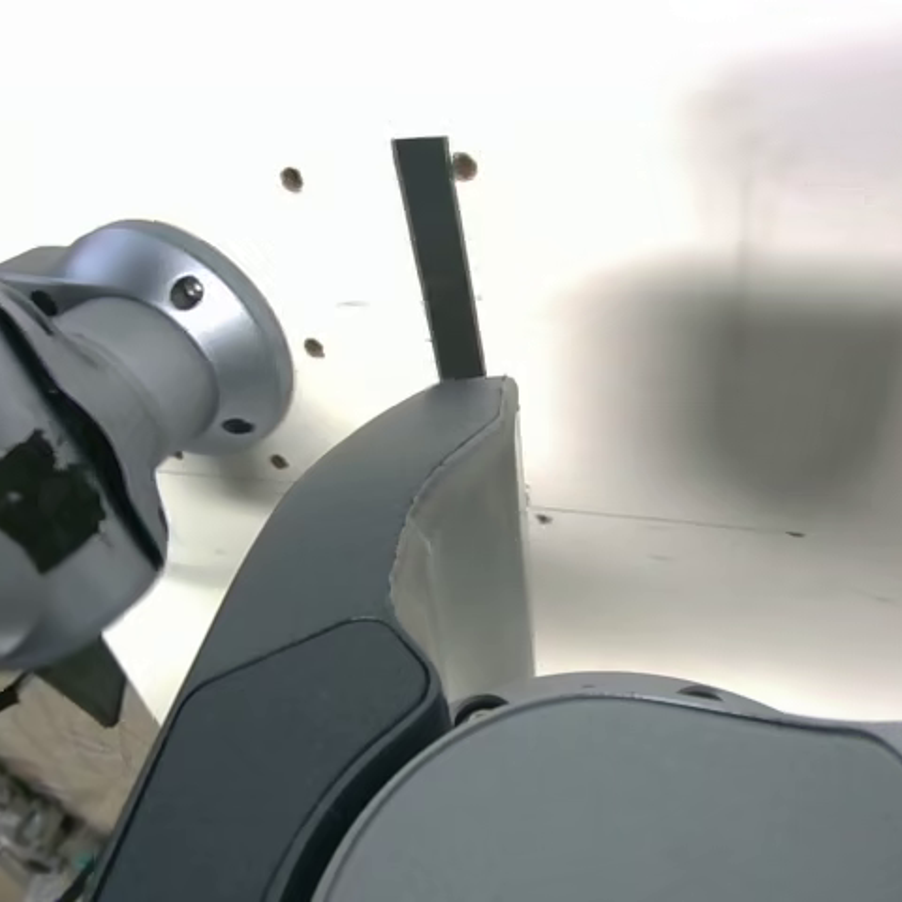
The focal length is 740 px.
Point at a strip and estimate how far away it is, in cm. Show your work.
Location: (438, 256)
Edges: (416, 262), (466, 252)
Apparent span = √((466 - 416)² + (262 - 252)²) = 51 px
Real span ≈ 1.9 cm
Distance = focal length · real span / apparent span = 740 · 1.9 / 51 = 27.6 cm
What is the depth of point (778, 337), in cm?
24.0
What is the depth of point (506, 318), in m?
0.26
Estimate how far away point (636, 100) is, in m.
0.21
